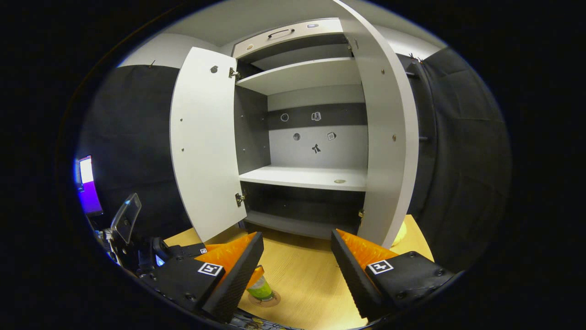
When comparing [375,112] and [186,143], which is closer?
[375,112]

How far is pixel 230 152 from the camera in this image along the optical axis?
0.499m

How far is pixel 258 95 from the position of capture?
2.025 feet

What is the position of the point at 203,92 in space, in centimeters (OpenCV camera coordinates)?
(-29.8, -28.4, 35.0)

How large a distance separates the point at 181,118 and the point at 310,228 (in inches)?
23.97

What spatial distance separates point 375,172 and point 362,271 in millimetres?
258

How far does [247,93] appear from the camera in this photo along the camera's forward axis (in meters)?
0.549

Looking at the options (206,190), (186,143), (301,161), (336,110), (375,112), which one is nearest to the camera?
(375,112)

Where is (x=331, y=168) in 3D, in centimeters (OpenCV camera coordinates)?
(15.4, -0.1, 59.3)

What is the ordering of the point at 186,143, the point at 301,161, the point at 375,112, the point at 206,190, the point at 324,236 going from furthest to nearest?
the point at 301,161 > the point at 324,236 > the point at 206,190 > the point at 186,143 > the point at 375,112

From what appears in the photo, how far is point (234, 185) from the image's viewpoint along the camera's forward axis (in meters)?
0.521

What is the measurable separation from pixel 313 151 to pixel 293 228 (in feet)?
1.250

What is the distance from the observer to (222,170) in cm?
46.8

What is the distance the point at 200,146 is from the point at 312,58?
0.659 meters

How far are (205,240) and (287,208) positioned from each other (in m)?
0.403

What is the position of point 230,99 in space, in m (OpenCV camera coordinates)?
(-0.244, -0.303, 0.468)

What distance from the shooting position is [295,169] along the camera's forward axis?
1.992 ft

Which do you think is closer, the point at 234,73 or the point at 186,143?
the point at 186,143

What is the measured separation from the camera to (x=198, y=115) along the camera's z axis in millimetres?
355

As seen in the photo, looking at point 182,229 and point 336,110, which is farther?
point 182,229

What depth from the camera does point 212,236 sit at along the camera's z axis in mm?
410

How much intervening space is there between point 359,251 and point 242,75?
2.406ft

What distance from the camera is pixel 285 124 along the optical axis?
66.8 cm
